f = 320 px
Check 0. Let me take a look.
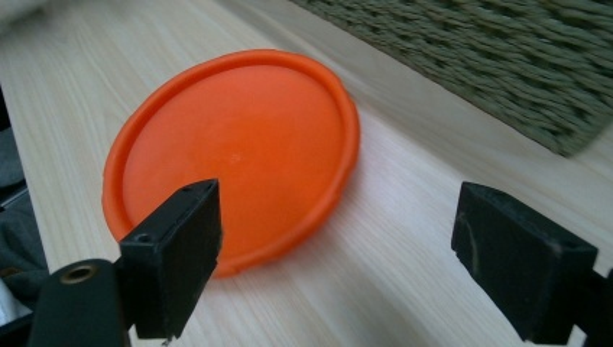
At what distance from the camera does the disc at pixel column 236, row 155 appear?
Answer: Roughly 0.191 m.
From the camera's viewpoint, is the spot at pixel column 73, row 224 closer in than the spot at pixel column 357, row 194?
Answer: Nope.
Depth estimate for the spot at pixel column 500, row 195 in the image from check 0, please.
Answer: About 0.083 m.
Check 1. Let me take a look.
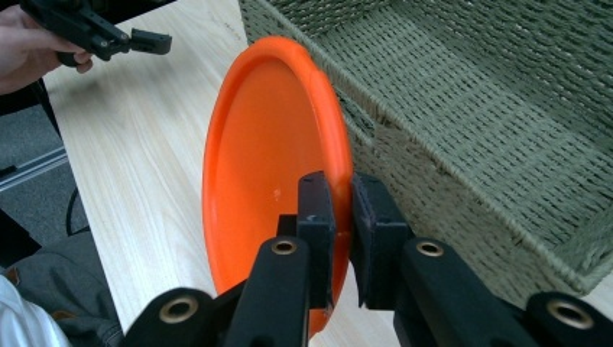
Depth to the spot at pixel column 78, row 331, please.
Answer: Maybe 0.343 m.
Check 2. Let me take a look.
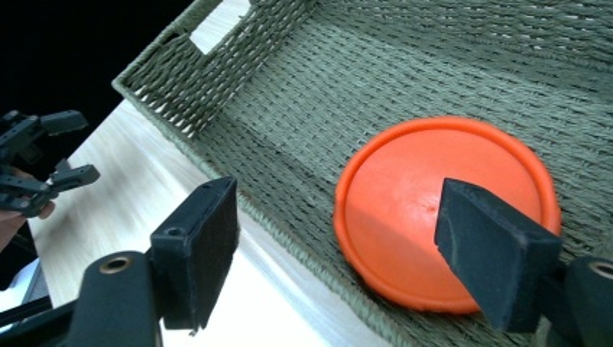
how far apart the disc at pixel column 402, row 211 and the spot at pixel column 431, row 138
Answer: That's roughly 0.067 m.
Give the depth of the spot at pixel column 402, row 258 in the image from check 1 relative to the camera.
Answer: Estimated at 0.069 m.
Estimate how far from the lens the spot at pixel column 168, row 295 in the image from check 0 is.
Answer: Roughly 0.064 m.
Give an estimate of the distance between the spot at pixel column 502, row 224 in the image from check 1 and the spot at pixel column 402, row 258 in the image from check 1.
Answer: roughly 0.141 m
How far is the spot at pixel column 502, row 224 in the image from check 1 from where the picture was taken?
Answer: 0.177 m from the camera.
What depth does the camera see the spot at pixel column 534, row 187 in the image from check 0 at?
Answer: It's about 0.151 m away.
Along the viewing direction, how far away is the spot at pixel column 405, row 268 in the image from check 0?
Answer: About 0.145 m.
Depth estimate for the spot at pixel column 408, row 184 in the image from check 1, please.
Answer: Roughly 0.238 m from the viewpoint.
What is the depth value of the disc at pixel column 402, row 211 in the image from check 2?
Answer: Estimated at 0.238 m.
